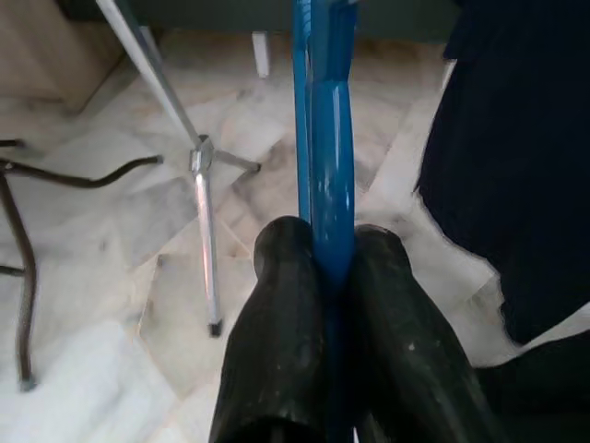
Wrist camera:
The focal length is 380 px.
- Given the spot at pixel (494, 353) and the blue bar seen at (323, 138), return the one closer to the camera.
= blue bar seen at (323, 138)
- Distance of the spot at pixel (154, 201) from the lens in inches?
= 38.0
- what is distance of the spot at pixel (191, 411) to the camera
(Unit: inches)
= 27.8
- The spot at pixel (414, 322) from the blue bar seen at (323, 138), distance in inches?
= 1.6
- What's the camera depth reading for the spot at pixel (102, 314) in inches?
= 32.1
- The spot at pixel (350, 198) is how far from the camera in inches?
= 3.0
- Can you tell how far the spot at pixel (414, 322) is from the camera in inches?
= 2.4
